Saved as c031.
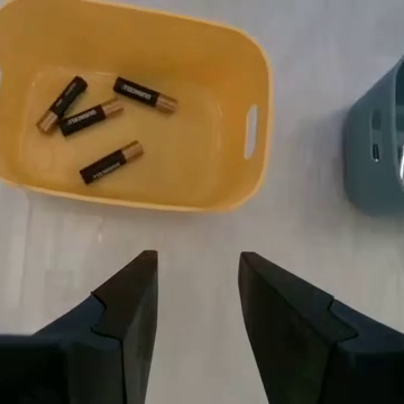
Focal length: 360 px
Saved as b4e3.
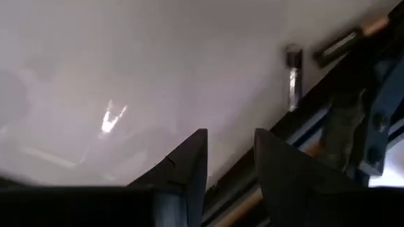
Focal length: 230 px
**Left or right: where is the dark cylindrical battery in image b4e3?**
Right

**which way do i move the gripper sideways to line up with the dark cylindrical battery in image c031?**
Left

